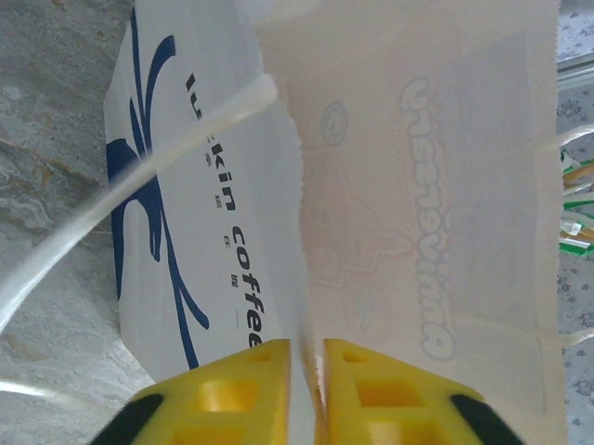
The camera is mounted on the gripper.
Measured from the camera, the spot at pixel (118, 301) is 0.316 m away.
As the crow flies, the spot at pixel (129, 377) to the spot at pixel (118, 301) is 0.070 m.
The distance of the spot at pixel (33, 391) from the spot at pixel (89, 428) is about 0.056 m.
